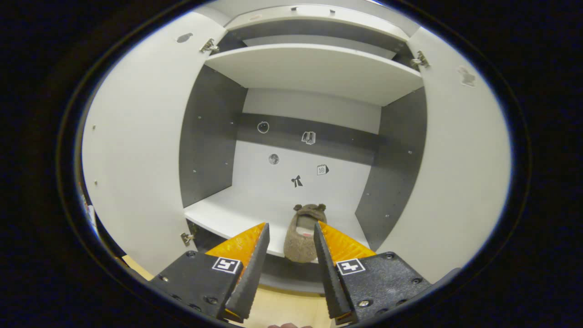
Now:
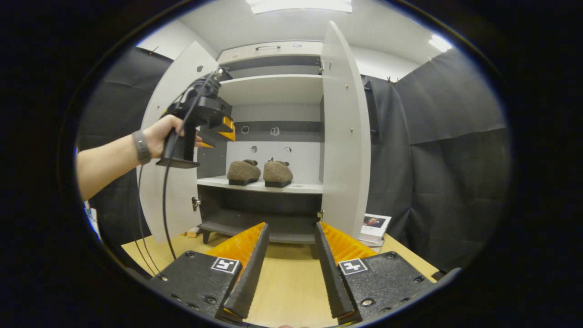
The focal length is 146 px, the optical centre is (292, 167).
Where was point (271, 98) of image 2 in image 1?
[311, 85]
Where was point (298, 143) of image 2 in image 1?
[340, 161]
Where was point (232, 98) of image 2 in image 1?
[248, 76]
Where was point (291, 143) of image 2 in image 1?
[329, 160]
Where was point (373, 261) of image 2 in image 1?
on the gripper
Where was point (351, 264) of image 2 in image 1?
on the gripper
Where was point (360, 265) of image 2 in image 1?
on the gripper
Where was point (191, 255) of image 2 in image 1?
on the gripper
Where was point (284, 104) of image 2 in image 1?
[330, 96]
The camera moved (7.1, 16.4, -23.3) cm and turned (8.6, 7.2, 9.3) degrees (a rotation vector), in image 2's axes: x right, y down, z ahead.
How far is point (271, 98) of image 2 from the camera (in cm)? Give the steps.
Same point in image 1: (311, 85)
Lens distortion: too large to triangulate
Depth by eye ≈ 63.3 cm
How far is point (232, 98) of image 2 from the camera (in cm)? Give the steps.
Same point in image 1: (248, 76)
Lens distortion: too large to triangulate
Depth by eye ≈ 60.1 cm
